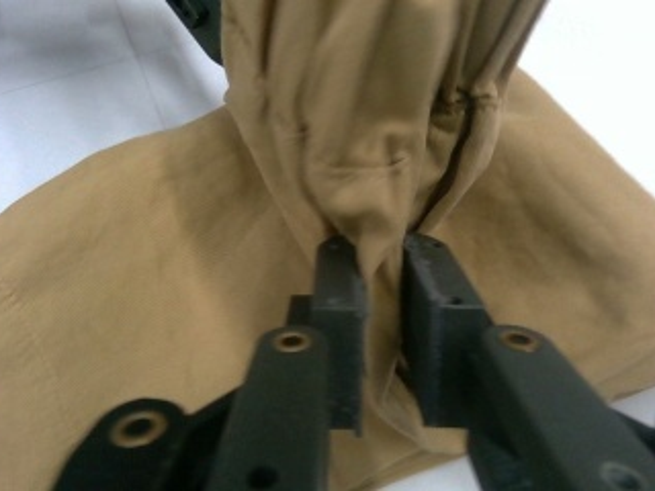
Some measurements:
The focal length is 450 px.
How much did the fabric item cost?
Can't tell from the photo
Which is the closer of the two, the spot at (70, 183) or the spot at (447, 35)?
The spot at (447, 35).
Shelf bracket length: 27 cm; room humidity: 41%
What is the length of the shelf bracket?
27 cm
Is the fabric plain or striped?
Plain
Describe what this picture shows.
A black two-fingered gripper is pinching and lifting a piece of tan fabric, which looks like a garment, above a white surface.
